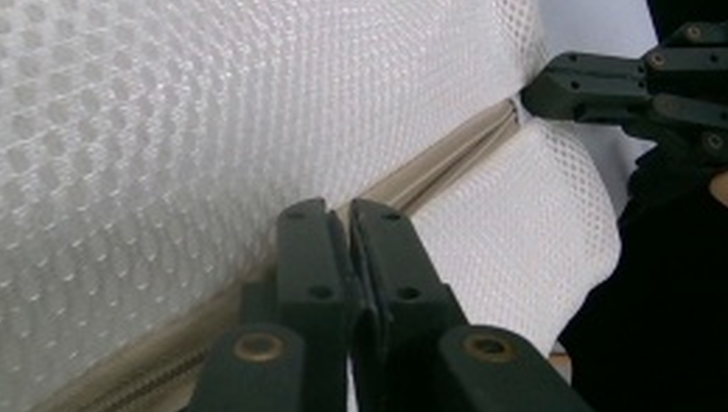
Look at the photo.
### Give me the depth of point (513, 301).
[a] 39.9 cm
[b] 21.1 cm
b

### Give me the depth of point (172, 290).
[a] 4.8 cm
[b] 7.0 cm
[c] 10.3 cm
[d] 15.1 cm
c

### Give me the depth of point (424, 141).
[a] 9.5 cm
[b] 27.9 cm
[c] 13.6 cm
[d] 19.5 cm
d

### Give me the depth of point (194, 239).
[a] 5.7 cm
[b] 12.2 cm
b

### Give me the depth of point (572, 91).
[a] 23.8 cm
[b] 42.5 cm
a

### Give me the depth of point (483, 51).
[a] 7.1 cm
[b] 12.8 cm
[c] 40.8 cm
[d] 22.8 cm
d

